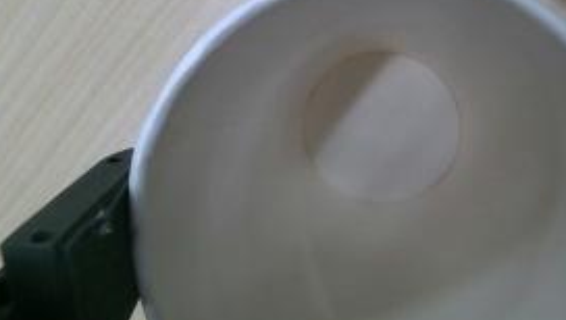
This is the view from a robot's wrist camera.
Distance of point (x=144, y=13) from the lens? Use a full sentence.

Looking through the camera, point (x=144, y=13) is about 19.0 centimeters away.

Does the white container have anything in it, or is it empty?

Empty

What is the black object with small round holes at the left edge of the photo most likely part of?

The robot's gripper

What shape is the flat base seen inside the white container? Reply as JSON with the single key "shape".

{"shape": "circle"}

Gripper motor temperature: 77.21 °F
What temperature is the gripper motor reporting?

The gripper motor is reporting 77.21 °F.

